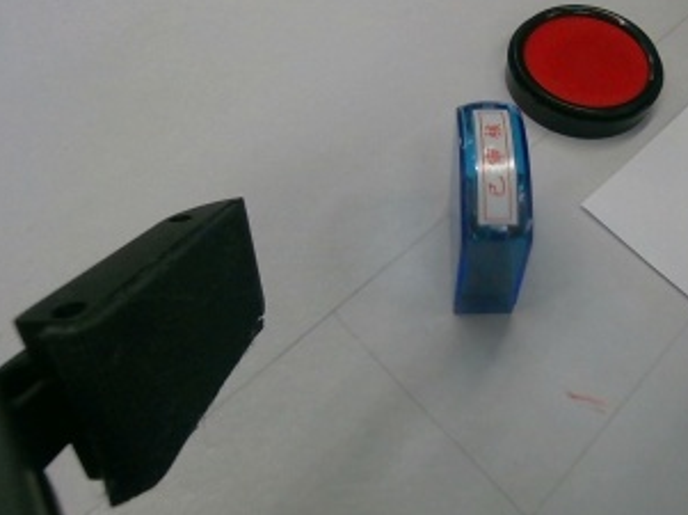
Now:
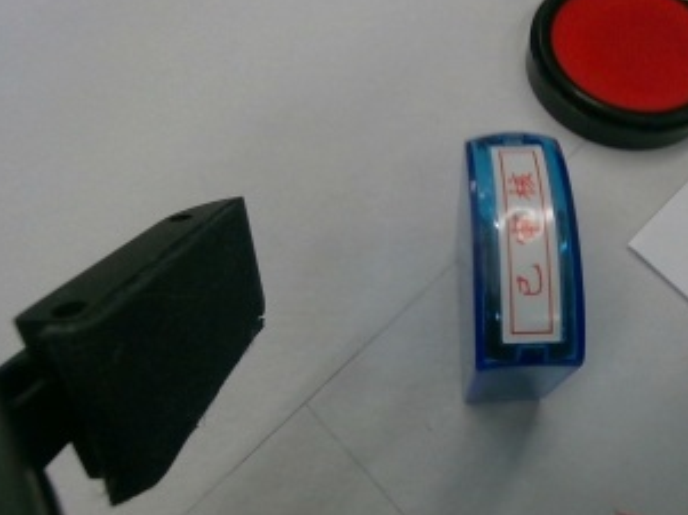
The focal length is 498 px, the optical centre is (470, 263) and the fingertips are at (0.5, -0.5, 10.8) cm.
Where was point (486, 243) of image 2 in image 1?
[469, 179]
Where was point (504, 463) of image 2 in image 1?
[483, 357]
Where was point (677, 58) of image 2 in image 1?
[619, 68]
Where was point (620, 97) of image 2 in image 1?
[575, 96]
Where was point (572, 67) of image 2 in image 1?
[539, 75]
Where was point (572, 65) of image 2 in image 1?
[539, 73]
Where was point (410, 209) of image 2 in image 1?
[413, 176]
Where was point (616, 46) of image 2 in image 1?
[572, 60]
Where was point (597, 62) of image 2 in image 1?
[558, 71]
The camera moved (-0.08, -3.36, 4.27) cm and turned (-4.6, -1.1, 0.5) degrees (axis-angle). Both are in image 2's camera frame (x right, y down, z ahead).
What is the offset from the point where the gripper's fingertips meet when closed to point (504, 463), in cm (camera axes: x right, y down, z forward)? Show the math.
In image 1: (483, 357)
Lens distortion: small
Corrected for the turn = (483, 357) rotated by (4.6, 1.1, -0.5) degrees = (493, 316)
Shift in y = 316 - 463 = -147 px
Pixels from centre = 316 - 263 = 53 px
Depth = (focal length × move down - pixels from centre × move ahead) / shift = (498 × (-3.36) - 53 × 4.27) / (-147) = (-1673.28 - 226.31) / (-147) = -1899.59 / (-147) = 12.9 cm
Right of the camera = (x - centre x) × depth / focal length = (504 - 470) × 12.9 / 498 = 0.9 cm
Down from the camera = (y - centre y) × depth / focal length = (463 - 263) × 12.9 / 498 = 5.2 cm
From the fingertips = (right, down, depth) - fingertips = (0.9, 5.2, 12.9) - (0.5, -0.5, 10.8) = (0.4, 5.7, 2.1) cm
Is that point where the fingertips would close? no
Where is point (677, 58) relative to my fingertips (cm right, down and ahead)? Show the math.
In image 1: (619, 68)
Lens distortion: small
Corrected for the turn = (619, 68) rotated by (4.6, 1.1, -0.5) degrees = (633, 18)
Shift in x = 633 - 677 = -44 px
Pixels from centre = 633 - 470 = 163 px
Depth = (focal length × move right - pixels from centre × move ahead) / shift = (498 × (-0.08) - 163 × 4.27) / (-44) = (-39.84 - 696.01) / (-44) = -735.85 / (-44) = 16.7 cm
Right of the camera = (x - centre x) × depth / focal length = (677 - 470) × 16.7 / 498 = 6.9 cm
Down from the camera = (y - centre y) × depth / focal length = (58 - 263) × 16.7 / 498 = -6.9 cm
From the fingertips = (right, down, depth) - fingertips = (6.9, -6.9, 16.7) - (0.5, -0.5, 10.8) = (6.4, -6.4, 5.9) cm
Is that point where the fingertips would close? no
